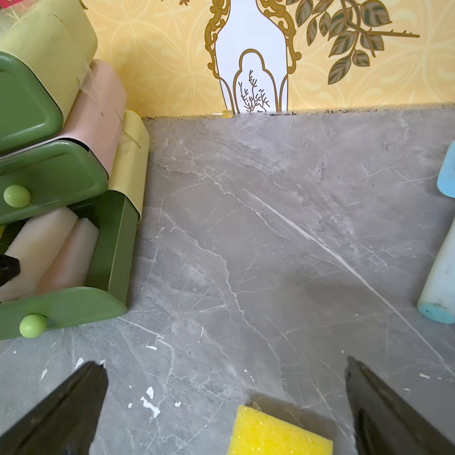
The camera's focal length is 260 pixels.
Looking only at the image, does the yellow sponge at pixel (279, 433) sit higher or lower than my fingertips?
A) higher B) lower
B) lower
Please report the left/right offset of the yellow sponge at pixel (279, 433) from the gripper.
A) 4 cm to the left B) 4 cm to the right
B) 4 cm to the right
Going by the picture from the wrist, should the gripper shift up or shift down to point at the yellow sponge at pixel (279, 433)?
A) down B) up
A) down
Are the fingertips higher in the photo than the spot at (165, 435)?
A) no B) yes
B) yes
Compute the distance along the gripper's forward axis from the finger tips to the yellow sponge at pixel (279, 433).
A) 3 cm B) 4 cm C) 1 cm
B) 4 cm
